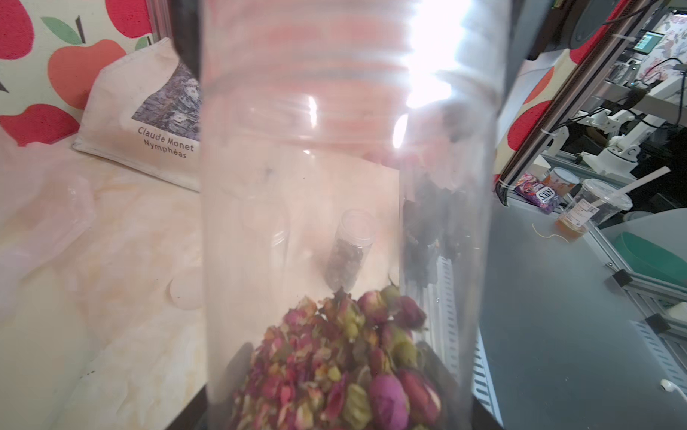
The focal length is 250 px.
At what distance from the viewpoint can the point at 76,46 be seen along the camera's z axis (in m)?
0.496

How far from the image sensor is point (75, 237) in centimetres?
35.1

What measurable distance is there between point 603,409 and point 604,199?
0.491m

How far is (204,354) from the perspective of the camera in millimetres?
297

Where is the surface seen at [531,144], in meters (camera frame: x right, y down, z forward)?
(0.491, -0.175, 0.675)

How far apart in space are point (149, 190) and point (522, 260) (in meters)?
0.782

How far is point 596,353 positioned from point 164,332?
2.229 ft

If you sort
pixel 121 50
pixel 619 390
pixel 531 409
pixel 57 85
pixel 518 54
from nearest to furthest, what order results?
pixel 518 54
pixel 531 409
pixel 619 390
pixel 57 85
pixel 121 50

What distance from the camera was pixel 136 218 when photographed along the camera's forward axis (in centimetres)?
39.9

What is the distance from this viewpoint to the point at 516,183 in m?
0.758

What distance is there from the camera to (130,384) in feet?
0.856

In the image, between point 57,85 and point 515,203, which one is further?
point 515,203

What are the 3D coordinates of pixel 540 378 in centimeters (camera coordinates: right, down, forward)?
(29.4, 22.9, 39.1)

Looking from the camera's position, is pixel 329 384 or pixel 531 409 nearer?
pixel 329 384

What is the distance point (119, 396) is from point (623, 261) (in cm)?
106.6

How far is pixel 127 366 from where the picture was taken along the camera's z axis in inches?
10.62

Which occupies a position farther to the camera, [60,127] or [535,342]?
[60,127]

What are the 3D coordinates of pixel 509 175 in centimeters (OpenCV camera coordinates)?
(47.7, -10.6, 74.1)

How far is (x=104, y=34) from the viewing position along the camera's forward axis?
21.21 inches

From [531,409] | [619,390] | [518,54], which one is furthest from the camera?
[619,390]

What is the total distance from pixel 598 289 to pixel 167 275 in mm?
852

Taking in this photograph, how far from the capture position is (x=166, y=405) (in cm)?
25.8

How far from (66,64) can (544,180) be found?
124.2 cm
